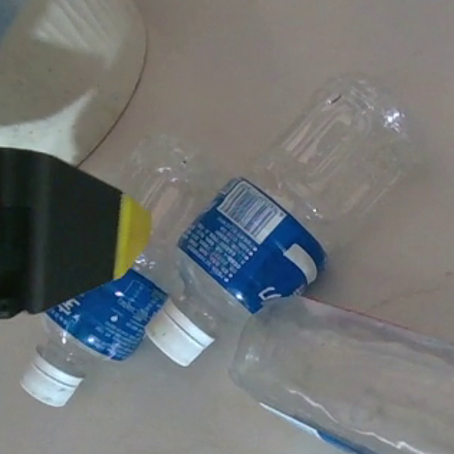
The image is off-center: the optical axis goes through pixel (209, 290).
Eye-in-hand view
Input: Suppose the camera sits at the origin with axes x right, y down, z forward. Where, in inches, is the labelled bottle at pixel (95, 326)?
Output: [-2.4, 0.8, 11.6]
